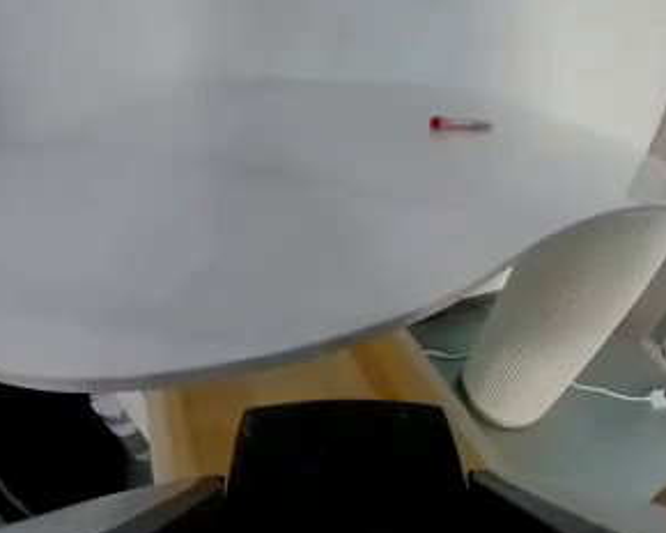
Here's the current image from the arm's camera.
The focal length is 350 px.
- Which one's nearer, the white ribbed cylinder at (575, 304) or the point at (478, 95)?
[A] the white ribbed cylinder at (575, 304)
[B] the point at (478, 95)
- [A]
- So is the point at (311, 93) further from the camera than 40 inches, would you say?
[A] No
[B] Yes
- [A]
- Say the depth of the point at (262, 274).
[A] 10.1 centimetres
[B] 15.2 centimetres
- [B]
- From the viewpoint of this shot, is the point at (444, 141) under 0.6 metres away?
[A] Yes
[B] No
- [A]
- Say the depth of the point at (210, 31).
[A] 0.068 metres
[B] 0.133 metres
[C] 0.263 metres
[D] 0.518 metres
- [D]
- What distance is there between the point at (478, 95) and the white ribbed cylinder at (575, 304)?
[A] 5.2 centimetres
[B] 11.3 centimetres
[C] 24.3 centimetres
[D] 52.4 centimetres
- [D]
